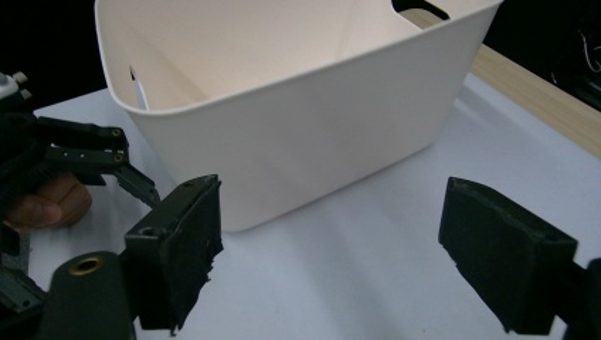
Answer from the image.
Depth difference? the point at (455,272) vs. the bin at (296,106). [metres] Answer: 0.061
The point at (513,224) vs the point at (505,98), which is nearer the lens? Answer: point at (513,224)
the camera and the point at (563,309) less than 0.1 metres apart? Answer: yep
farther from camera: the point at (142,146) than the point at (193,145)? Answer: yep
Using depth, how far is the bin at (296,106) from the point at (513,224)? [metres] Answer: 0.127
